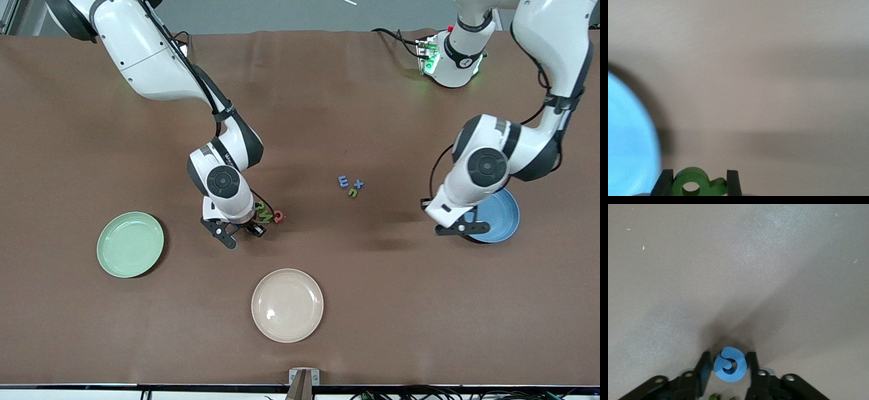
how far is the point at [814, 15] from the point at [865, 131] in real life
about 12.4 cm

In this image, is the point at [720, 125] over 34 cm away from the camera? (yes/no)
no

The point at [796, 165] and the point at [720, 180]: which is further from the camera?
the point at [796, 165]

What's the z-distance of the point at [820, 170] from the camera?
about 26.1 cm

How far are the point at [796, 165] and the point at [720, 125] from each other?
about 9.2 cm

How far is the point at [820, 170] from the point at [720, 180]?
about 14.8 cm

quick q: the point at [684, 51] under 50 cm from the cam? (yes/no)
yes

